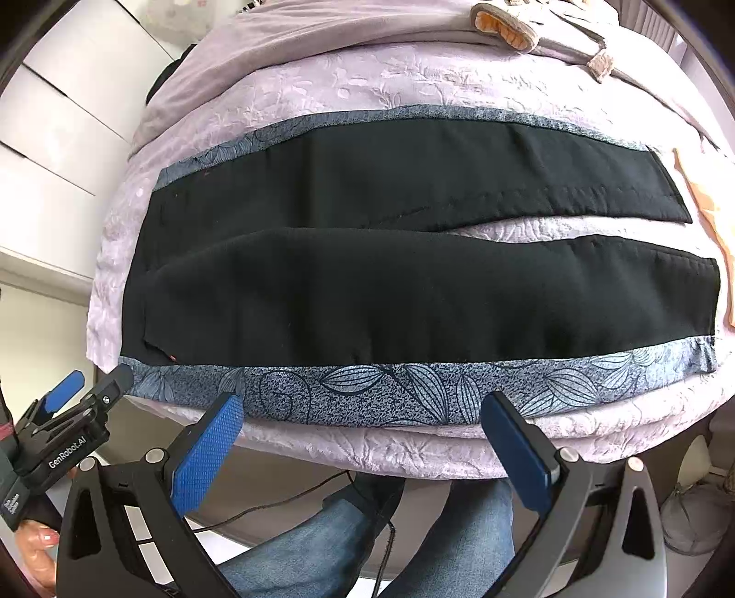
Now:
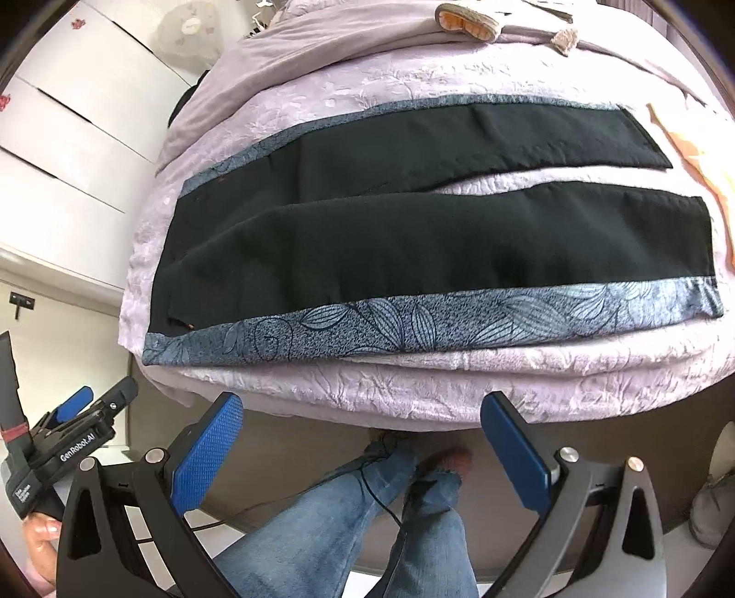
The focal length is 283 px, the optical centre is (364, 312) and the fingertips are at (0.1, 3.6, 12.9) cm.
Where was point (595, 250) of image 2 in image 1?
[630, 318]
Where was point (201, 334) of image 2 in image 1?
[187, 372]
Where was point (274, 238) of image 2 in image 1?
[282, 269]
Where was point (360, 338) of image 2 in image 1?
[398, 410]
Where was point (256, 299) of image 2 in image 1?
[260, 341]
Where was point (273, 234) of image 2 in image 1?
[281, 263]
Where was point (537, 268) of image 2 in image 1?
[581, 337]
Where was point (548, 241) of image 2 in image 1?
[594, 306]
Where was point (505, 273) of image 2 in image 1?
[552, 342]
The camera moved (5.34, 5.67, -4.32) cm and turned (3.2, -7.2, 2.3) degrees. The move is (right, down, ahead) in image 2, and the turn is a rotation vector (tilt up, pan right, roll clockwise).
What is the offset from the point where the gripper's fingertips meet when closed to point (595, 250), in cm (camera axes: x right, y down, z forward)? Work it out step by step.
Match in image 1: (630, 318)
Lens distortion: too large to triangulate
Depth ≈ 17.7 cm
Right of the camera ≈ 19.7 cm
Down from the camera ≈ -5.3 cm
Offset = (right, down, depth) − fingertips = (19.7, -5.3, 17.7) − (0.1, 3.6, 12.9) = (19.6, -8.9, 4.8) cm
Between the fingers? no
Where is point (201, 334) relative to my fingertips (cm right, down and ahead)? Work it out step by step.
Match in image 1: (187, 372)
Lens distortion: too large to triangulate
Depth ≈ 30.7 cm
Right of the camera ≈ -20.2 cm
Down from the camera ≈ 2.7 cm
Offset = (right, down, depth) − fingertips = (-20.2, 2.7, 30.7) − (0.1, 3.6, 12.9) = (-20.3, -0.9, 17.8) cm
Between the fingers? no
